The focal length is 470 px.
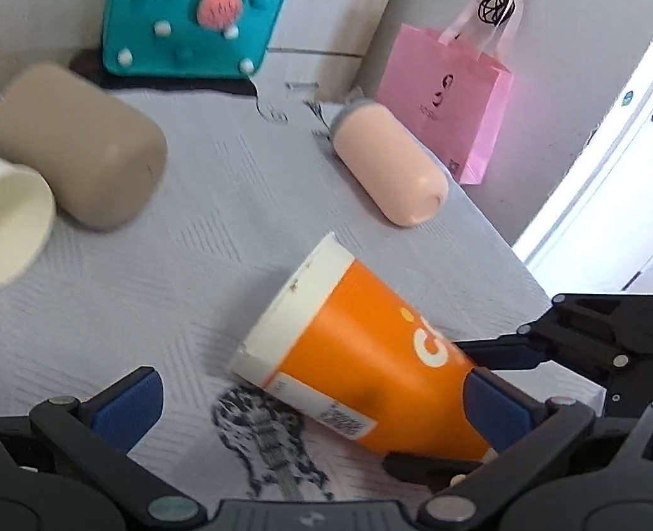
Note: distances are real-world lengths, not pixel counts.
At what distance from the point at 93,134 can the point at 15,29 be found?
2.258ft

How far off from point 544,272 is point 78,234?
101.7 centimetres

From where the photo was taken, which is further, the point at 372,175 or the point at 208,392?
the point at 372,175

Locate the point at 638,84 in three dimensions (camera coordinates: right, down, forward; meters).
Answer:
(0.545, -0.311, 0.645)

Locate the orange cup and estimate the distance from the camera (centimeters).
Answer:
[353, 364], 18.8 centimeters

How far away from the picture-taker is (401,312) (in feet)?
0.677

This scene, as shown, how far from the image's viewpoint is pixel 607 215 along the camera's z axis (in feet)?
3.094

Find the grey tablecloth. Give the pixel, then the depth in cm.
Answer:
(176, 225), 29.0 cm

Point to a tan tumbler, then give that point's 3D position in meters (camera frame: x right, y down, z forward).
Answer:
[81,149], at (-0.131, -0.062, 0.223)

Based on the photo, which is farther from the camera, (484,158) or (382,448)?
(484,158)

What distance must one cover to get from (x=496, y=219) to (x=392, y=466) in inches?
31.76

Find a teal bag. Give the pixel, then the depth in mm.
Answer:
(189,22), 650 mm

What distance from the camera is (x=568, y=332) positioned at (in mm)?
200

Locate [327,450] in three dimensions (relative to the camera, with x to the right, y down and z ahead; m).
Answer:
(0.001, 0.092, 0.223)

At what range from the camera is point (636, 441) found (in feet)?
0.236

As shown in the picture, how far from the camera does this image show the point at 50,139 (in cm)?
22.2

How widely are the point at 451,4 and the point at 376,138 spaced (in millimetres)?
780

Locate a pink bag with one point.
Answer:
[448, 104]

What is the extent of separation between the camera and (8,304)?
20.7cm

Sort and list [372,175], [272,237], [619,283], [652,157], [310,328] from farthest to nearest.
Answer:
[619,283] > [652,157] > [372,175] > [272,237] > [310,328]

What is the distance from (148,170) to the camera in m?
0.255

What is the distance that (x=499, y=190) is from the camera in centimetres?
89.9

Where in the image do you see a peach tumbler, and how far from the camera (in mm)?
(391, 168), 354 mm
